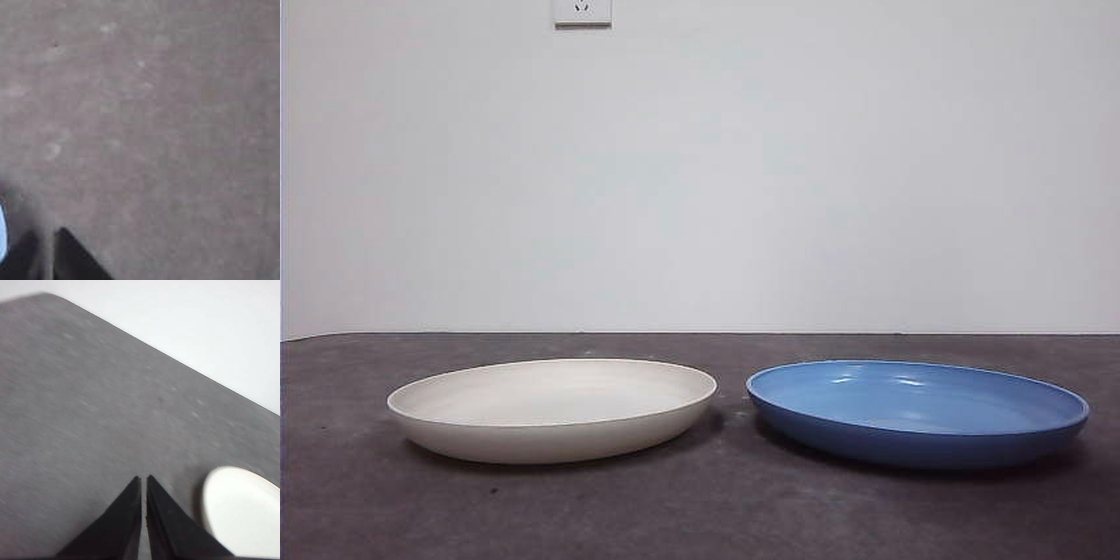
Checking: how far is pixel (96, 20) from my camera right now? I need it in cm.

48.2

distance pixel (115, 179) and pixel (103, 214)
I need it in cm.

2.6

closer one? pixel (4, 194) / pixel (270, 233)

pixel (270, 233)

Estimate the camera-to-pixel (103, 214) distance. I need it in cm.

31.3

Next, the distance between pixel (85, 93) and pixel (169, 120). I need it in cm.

6.7

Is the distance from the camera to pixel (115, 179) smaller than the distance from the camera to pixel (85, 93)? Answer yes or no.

yes

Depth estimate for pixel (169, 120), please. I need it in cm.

36.3

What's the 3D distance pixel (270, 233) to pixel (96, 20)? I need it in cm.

25.2

